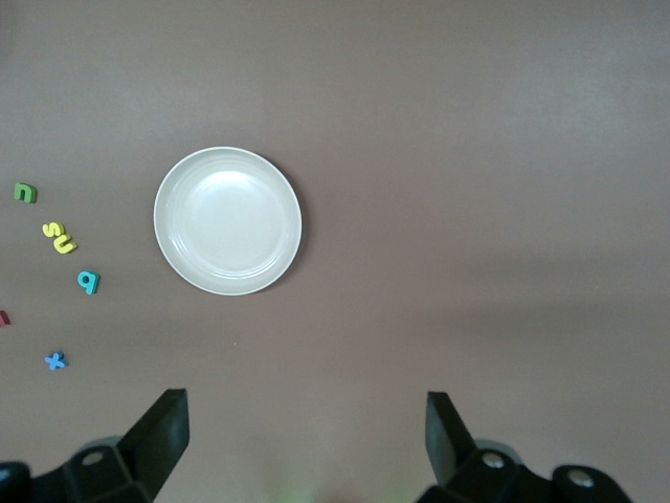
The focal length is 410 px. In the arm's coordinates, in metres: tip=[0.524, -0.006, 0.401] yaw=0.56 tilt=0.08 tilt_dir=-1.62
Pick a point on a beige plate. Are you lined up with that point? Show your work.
Beige plate: at (228, 220)
Where the gripper would land: (340, 242)
Error right in the image ≈ -0.153 m
Error up in the image ≈ 0.032 m
Image right, in the arm's axes = (cos(yaw), sin(yaw)) = (cos(0.56), sin(0.56)) = (0.847, 0.531)
Image up, in the arm's axes = (-sin(yaw), cos(yaw)) = (-0.531, 0.847)
Move = error right × image right + error up × image up = -0.153 × (0.847, 0.531) + 0.032 × (-0.531, 0.847) = (-0.147, -0.054) m
New position = tip + move = (0.524, -0.006) + (-0.147, -0.054) = (0.377, -0.060) m
Length of the move = √((-0.147)² + (-0.054)²) = 0.157 m
Lined up (within 0.02 m)? 0.157 ≥ 0.02, so no
